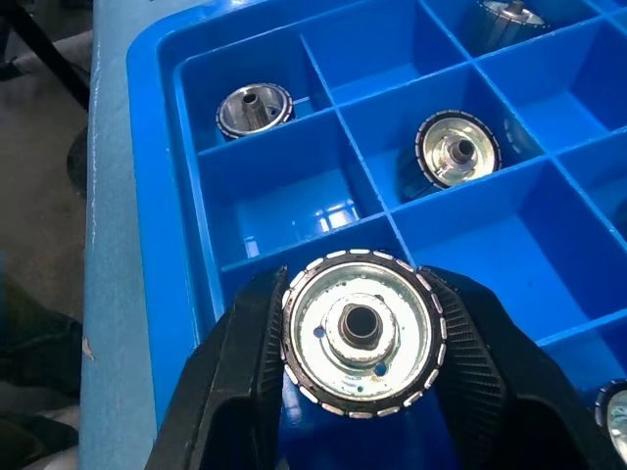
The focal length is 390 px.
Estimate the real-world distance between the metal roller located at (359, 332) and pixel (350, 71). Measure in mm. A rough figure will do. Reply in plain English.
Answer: The estimated distance from pixel (350, 71) to the metal roller located at (359, 332) is 153 millimeters.
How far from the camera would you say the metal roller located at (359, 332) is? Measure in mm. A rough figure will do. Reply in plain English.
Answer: The metal roller located at (359, 332) has a depth from the camera of 82 millimeters.
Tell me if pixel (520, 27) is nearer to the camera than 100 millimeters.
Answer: Nope.
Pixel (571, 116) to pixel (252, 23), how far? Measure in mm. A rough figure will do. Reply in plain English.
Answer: The Euclidean distance from pixel (571, 116) to pixel (252, 23) measures 148 millimeters.
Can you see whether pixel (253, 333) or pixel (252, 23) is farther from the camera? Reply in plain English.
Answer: Between pixel (253, 333) and pixel (252, 23), the object deeper in the scene is pixel (252, 23).
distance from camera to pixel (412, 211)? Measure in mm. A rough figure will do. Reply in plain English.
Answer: The depth at pixel (412, 211) is 128 millimeters.
